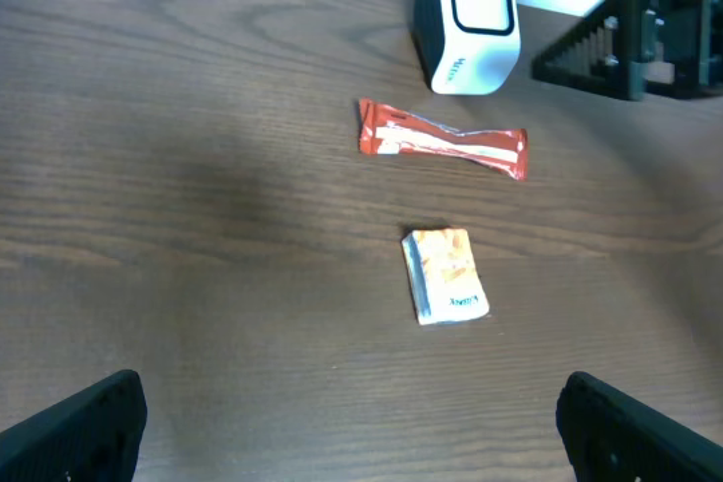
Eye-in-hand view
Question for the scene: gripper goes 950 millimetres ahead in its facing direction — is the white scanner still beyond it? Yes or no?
no
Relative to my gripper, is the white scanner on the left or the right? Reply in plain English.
My answer: right.
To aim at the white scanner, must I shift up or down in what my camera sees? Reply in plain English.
In the picture, up.
